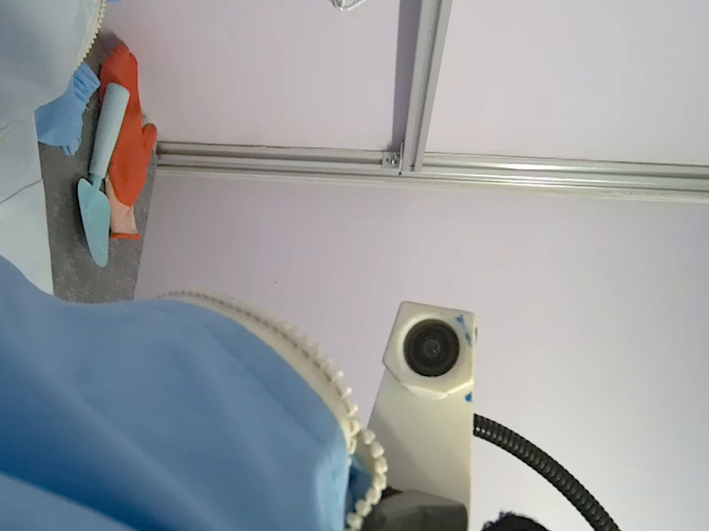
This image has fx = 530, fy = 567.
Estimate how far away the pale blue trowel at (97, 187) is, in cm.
57.8
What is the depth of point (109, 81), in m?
0.614
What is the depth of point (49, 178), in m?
0.527
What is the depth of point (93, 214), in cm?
59.3
